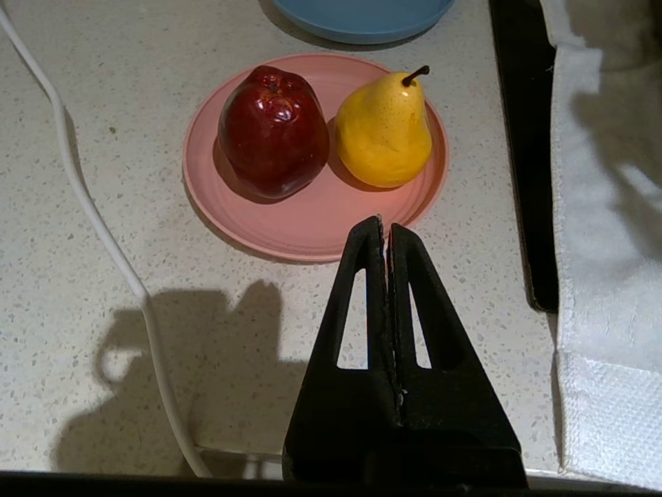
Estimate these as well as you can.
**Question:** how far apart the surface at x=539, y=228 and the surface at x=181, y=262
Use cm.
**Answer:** 26.1

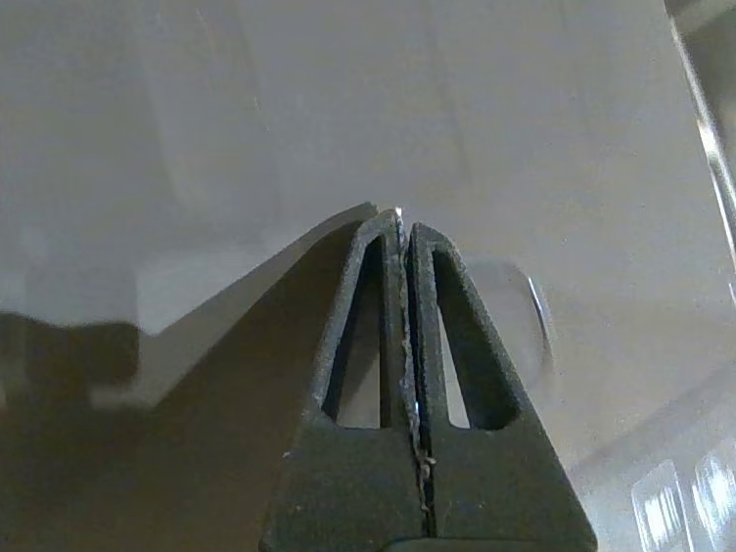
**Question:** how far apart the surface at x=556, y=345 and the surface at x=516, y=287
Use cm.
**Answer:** 2.1

